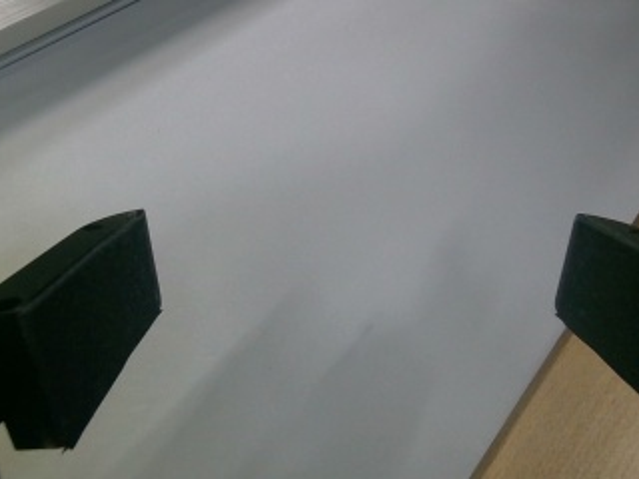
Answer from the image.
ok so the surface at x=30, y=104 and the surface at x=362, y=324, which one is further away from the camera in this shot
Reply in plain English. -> Probably the surface at x=30, y=104.
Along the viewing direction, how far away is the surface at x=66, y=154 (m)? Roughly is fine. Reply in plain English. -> 0.17 m.
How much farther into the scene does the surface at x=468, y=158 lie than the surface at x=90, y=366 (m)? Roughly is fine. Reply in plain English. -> Around 0.10 m, I think.
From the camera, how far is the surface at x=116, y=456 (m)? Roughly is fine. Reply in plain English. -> About 0.12 m from the camera.
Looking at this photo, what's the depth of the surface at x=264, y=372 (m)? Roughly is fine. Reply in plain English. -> About 0.13 m from the camera.
